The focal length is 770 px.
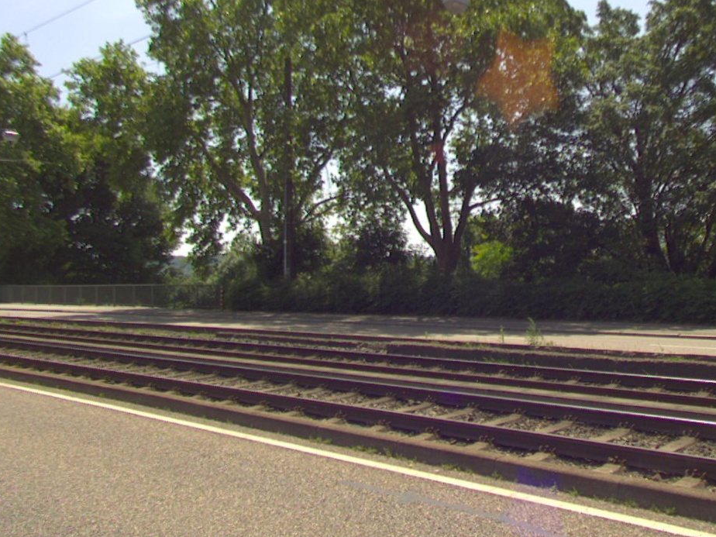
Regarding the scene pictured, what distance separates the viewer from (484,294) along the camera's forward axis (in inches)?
1082

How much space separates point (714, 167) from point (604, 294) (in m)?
5.84

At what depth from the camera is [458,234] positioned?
31887mm

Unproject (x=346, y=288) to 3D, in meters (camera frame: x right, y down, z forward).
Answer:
(-0.39, 0.79, 31.75)

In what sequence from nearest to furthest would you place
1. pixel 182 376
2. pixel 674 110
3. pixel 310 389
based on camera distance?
pixel 310 389 → pixel 182 376 → pixel 674 110

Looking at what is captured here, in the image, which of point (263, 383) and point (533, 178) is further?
point (533, 178)

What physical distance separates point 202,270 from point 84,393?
32.9 metres

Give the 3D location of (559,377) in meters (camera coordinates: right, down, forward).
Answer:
(3.31, 1.74, 12.42)

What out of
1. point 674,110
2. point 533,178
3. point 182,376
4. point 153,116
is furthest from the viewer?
point 153,116

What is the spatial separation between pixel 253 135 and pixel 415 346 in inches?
921

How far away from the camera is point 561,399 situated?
996 centimetres

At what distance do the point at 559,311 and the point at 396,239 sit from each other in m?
17.2

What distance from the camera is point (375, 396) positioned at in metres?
11.1

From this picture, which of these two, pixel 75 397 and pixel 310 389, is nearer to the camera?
pixel 75 397

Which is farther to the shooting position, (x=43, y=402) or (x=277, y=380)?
(x=277, y=380)

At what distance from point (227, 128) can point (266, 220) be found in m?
4.85

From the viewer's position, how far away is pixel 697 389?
10.8 metres

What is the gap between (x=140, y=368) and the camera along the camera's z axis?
590 inches

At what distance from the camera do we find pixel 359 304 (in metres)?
30.9

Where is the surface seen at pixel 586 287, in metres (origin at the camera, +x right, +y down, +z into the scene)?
(7.70, 0.64, 25.32)

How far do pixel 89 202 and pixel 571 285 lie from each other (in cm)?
5597

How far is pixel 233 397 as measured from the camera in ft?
38.2

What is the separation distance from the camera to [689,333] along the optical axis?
2130 cm
